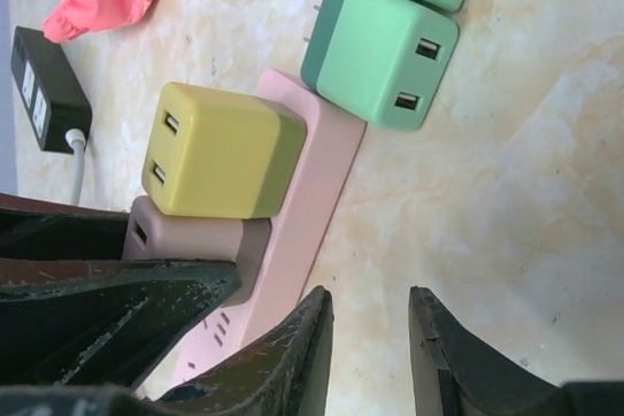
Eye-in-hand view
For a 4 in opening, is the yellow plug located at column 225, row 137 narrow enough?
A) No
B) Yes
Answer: B)
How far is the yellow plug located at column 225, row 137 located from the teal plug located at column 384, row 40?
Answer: 2 in.
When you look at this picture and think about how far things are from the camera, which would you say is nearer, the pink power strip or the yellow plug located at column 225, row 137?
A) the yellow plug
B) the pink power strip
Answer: A)
